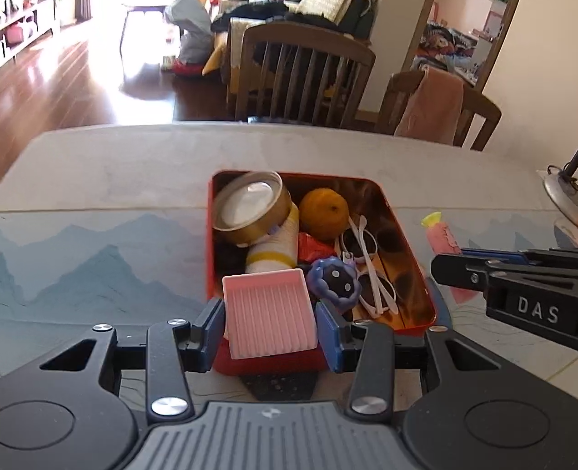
**Question:** closer one? the spot at x=215, y=448 / the spot at x=114, y=349
**Answer:** spot at x=215, y=448

**Question:** Distance from camera: which is greater, the spot at x=429, y=134 or the gold can? Don't guess: give "None" if it isn't shown.
**Answer:** spot at x=429, y=134

**Question:** Next, the distance between the table seen at x=92, y=176 and the spot at x=357, y=241. Give it in centimeters. Number only. Don't guess: give "None" if it isn't shown.
**Answer:** 32.2

**Question:** Tell me the distance from the viewpoint to the spot at x=259, y=326. Give it in centimeters. Number only.
**Answer:** 14.9

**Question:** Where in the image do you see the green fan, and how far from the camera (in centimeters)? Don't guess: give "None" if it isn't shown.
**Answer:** None

**Question:** how much further is the spot at x=454, y=53 than the blue spiky ball seen at x=335, y=281 from the cam
Give it in centimeters. Number only. Don't guess: give "None" if it isn't shown.
**Answer:** 257.0

